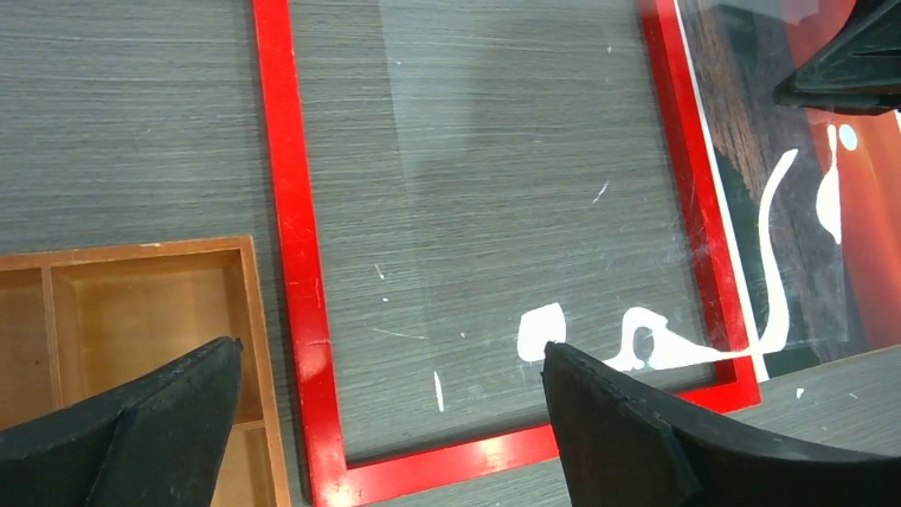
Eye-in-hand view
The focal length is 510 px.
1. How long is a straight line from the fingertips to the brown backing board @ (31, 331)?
20.7 cm
